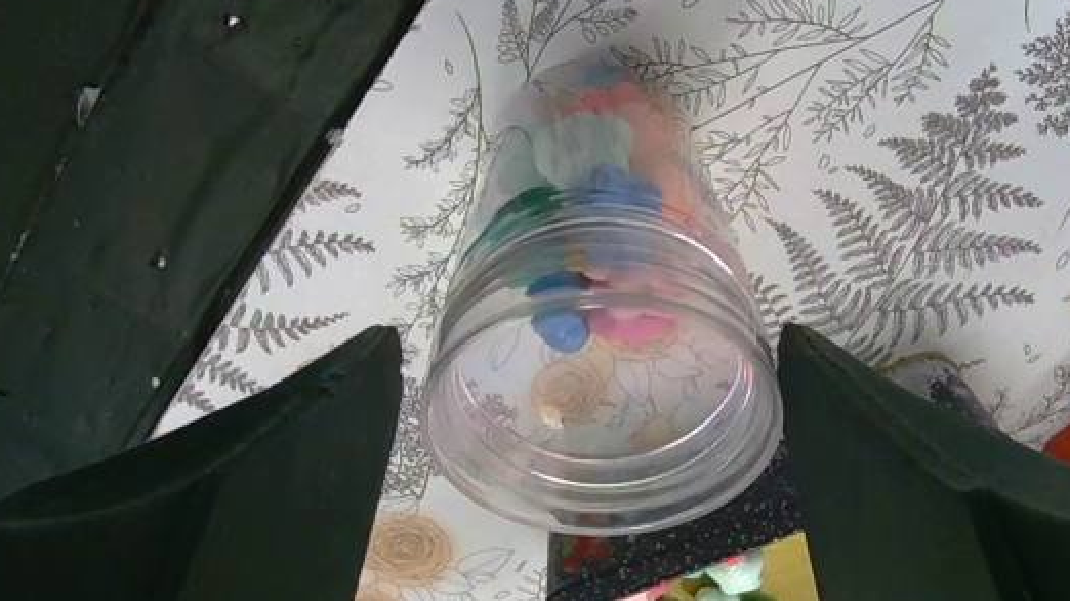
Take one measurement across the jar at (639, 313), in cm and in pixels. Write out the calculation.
True size ≈ 6.3 cm
Endpoints: (457, 262), (769, 350)
Apparent size = sqrt((769 - 457)^2 + (350 - 262)^2) = 324 px
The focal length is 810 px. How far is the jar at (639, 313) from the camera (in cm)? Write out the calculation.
Distance from the camera = focal length * true size / apparent size = 810 * 6.3 / 324 = 15.8 cm
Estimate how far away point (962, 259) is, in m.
0.276
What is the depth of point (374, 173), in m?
0.259
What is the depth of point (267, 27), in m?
0.241
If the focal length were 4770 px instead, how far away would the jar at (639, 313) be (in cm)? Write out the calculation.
Distance from the camera = focal length * true size / apparent size = 4770 * 6.3 / 324 = 92.8 cm
